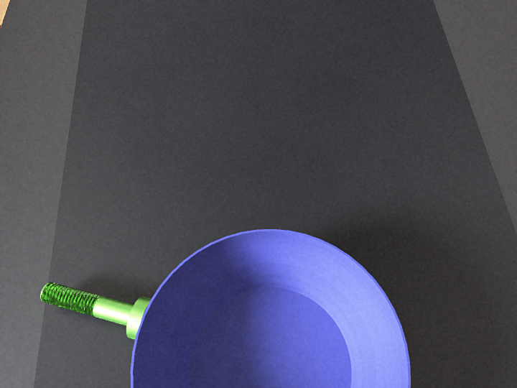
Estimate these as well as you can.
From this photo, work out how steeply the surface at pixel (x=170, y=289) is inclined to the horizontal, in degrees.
71°.
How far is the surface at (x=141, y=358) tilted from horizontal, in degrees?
71°.
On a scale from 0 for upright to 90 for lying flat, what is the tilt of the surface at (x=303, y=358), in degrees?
90°.
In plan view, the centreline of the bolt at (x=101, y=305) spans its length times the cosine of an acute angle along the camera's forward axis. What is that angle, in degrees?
71°.
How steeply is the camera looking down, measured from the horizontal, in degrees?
63°.
